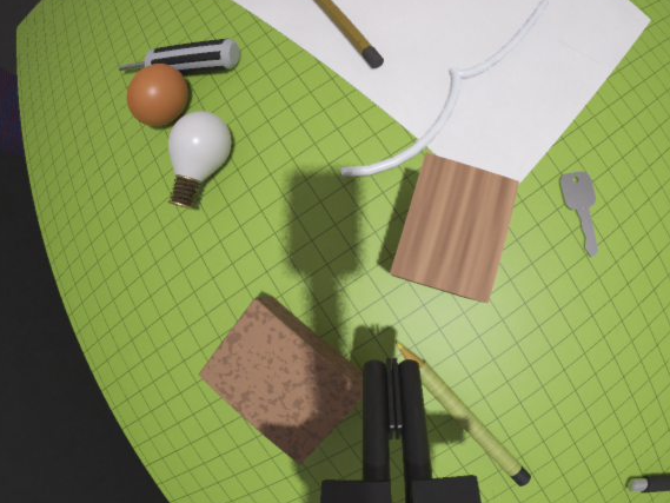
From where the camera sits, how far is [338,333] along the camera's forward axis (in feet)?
0.674

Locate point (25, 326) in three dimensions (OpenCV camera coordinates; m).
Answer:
(-0.424, 0.102, 0.382)

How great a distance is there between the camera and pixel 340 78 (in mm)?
218

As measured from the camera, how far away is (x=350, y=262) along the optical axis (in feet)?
0.681

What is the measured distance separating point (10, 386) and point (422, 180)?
0.495m

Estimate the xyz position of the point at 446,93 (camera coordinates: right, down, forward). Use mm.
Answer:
(66, -95, 205)

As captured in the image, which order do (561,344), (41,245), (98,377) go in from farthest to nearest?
1. (41,245)
2. (98,377)
3. (561,344)

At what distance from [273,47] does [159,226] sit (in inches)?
5.65

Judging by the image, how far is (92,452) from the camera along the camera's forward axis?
36.7cm

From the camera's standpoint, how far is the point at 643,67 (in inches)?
7.15

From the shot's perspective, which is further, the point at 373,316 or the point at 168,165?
the point at 168,165

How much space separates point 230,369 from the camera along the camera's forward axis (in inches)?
7.29

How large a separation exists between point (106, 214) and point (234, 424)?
174mm

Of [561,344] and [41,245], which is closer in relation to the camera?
[561,344]

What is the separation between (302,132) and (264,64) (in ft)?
0.203

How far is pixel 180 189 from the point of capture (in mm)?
203

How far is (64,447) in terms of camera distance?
0.333 meters
